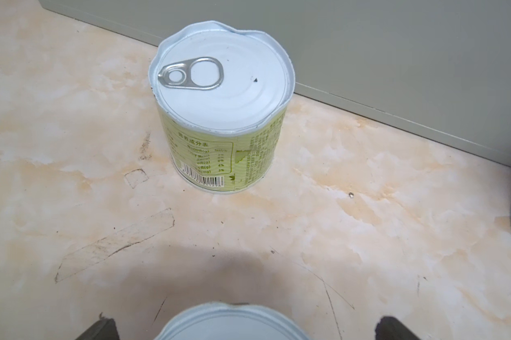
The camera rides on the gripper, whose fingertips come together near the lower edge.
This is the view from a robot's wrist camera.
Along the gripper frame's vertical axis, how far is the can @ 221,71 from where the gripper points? up: 7 cm
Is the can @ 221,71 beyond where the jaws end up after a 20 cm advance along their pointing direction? no
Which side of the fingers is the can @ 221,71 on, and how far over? left: 1 cm
